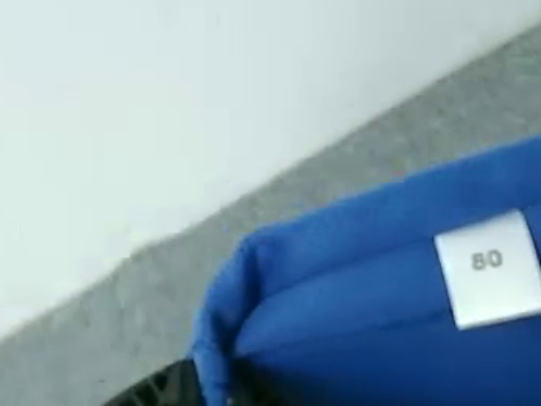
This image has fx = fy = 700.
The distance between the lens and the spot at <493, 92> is 46.3 cm.
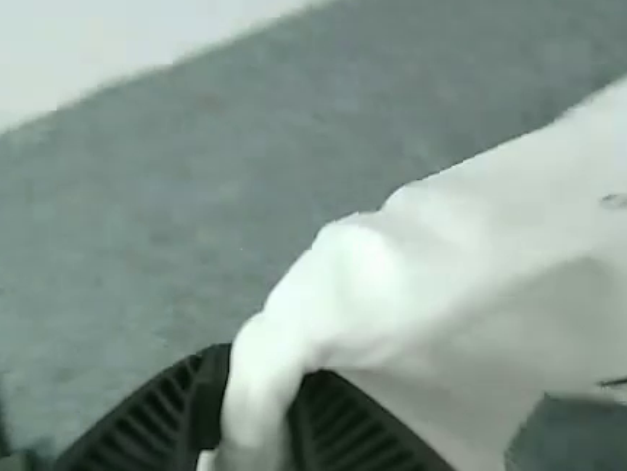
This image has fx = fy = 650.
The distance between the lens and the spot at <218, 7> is 43.6 cm.
